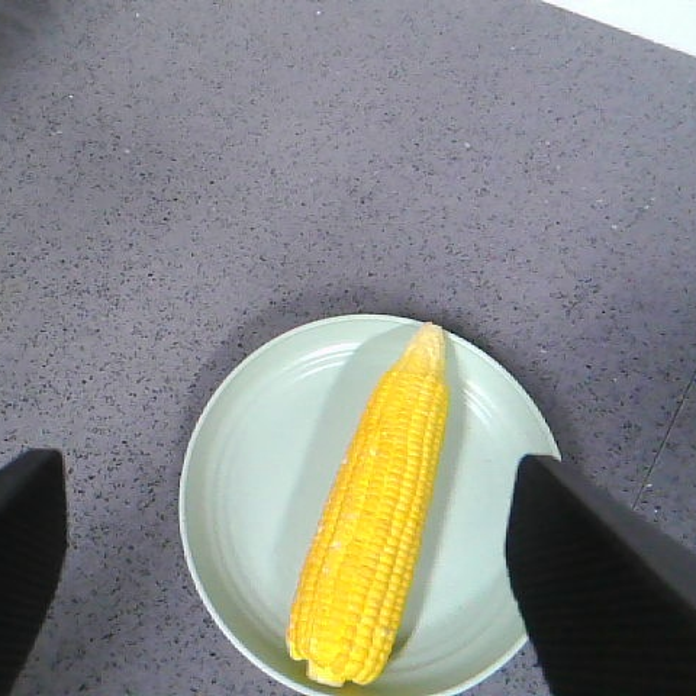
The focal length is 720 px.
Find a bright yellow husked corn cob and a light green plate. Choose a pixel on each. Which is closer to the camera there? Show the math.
Bright yellow husked corn cob: at (357, 572), depth ≈ 33.0 cm
Light green plate: at (273, 434), depth ≈ 40.1 cm
Comparison: 33.0 < 40.1
Closer to the camera: bright yellow husked corn cob
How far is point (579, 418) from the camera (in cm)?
40.2
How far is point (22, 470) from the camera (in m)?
0.10
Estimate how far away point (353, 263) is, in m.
0.45
